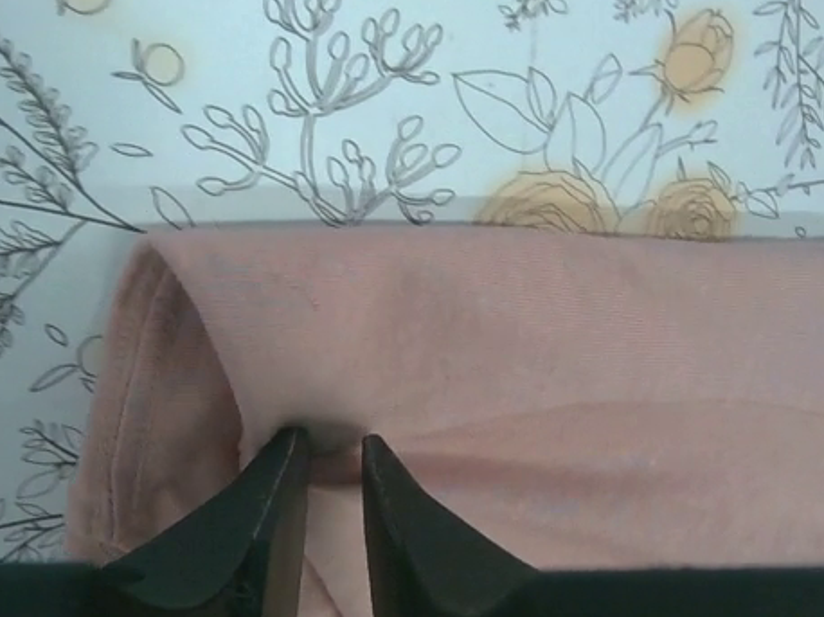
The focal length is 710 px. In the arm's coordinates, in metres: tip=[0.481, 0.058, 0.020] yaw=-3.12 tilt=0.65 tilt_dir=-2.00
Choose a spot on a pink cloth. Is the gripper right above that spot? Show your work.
Pink cloth: pixel (614, 400)
Going straight down, the gripper lands at: (326, 444)
Error right in the picture ≈ 0.074 m
Error up in the picture ≈ 0.000 m
Picture right, in the arm's axes = (cos(yaw), sin(yaw)) = (cos(-3.12), sin(-3.12)) = (-1.000, -0.022)
Picture up, in the arm's axes = (-sin(yaw), cos(yaw)) = (0.022, -1.000)
Move = error right × picture right + error up × picture up = 0.074 × (-1.000, -0.022) + 0.000 × (0.022, -1.000) = (-0.074, -0.002) m
Goal = tip + move = (0.481, 0.058) + (-0.074, -0.002) = (0.407, 0.056) m
Distance to move = √((-0.074)² + (-0.002)²) = 0.074 m
Lined up (within 0.02 m)? 0.074 ≥ 0.02, so no
